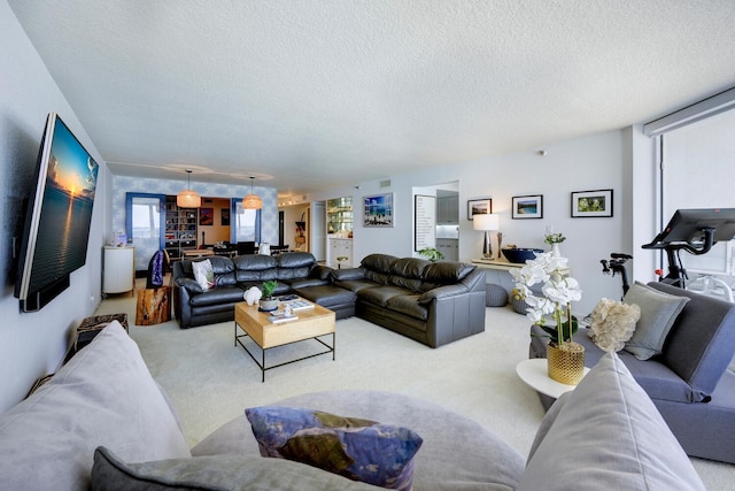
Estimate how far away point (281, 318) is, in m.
2.854
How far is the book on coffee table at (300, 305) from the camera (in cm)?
327.1
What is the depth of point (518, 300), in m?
4.516
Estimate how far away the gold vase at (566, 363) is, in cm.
175.0
